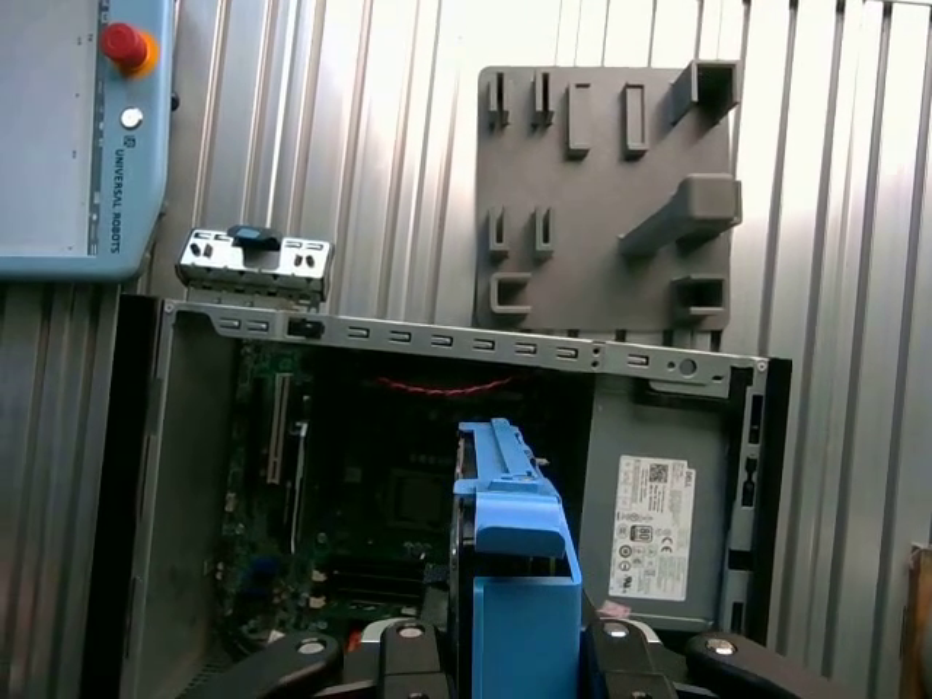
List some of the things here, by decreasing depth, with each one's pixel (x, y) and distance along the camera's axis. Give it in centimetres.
gray plastic fixture plate: [581, 174], 47.1 cm
silver metal bracket: [242, 259], 34.3 cm

